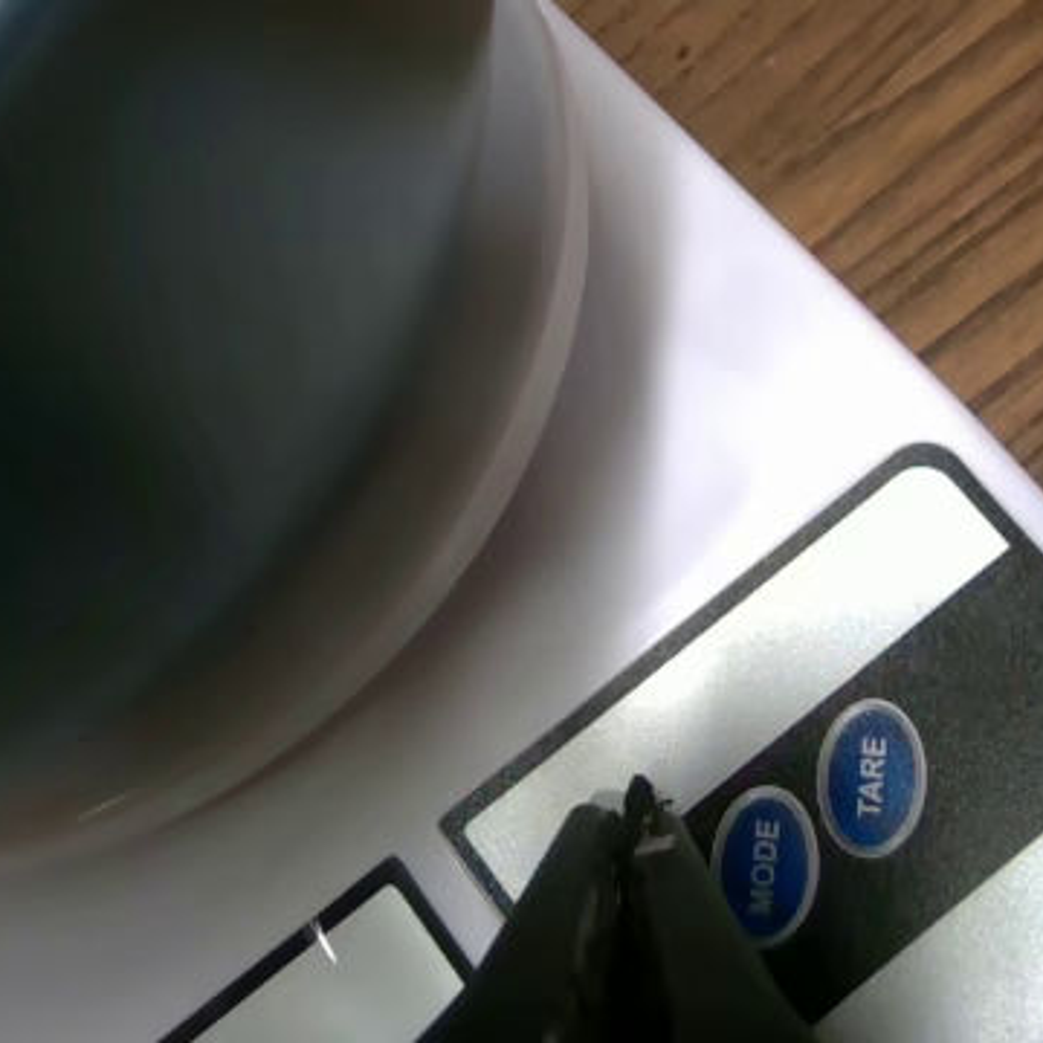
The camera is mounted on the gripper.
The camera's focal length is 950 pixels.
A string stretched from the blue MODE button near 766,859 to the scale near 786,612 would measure 25 mm.
